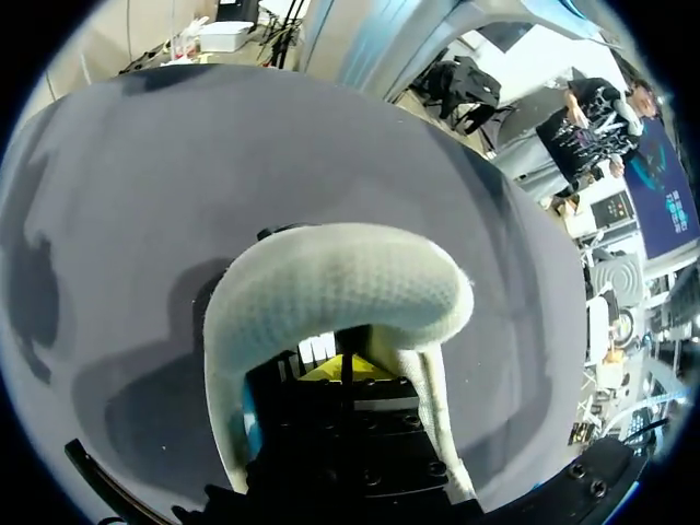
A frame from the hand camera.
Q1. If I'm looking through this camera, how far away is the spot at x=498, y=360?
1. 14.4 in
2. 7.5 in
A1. 2

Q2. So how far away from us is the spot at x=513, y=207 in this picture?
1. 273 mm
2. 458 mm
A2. 1

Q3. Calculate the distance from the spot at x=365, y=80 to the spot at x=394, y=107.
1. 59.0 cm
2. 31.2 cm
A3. 2

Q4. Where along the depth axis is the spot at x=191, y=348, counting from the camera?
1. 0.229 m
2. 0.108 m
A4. 2

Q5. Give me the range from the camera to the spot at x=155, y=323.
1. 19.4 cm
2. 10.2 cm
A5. 2

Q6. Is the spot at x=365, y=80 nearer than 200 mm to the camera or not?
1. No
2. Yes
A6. 1

